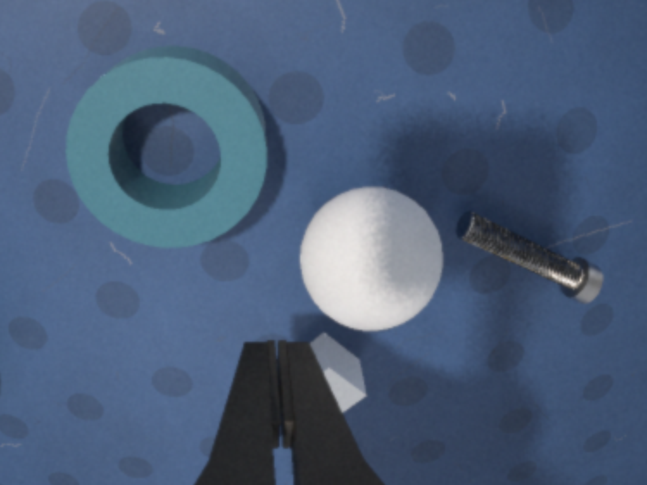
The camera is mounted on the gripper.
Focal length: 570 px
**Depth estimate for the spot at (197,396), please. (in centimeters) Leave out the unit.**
22.1

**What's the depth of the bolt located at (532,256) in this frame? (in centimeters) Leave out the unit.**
19.0

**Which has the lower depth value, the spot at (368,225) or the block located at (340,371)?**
spot at (368,225)

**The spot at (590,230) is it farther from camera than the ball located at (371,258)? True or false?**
True.

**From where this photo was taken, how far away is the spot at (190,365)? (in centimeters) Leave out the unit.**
21.3

